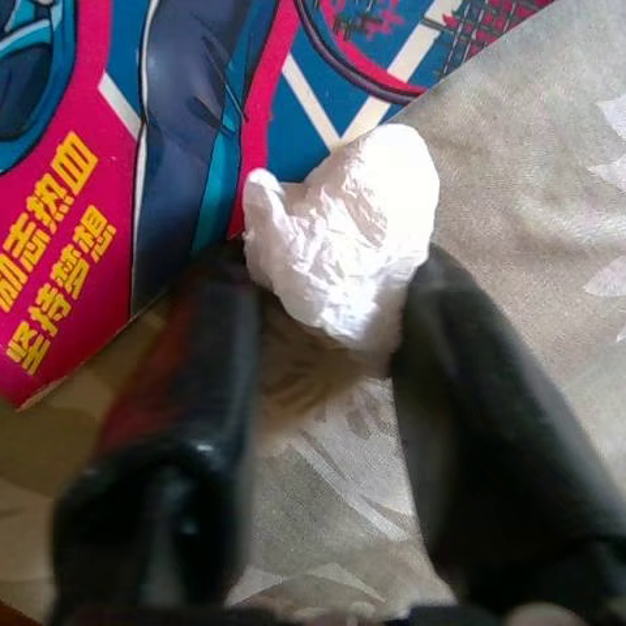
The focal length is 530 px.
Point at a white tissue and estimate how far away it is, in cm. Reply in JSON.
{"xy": [337, 241], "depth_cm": 7.8}
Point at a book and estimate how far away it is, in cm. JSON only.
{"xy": [76, 140], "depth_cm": 7.6}
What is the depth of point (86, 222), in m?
0.079
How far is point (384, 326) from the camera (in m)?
0.080
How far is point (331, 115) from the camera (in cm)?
8.9
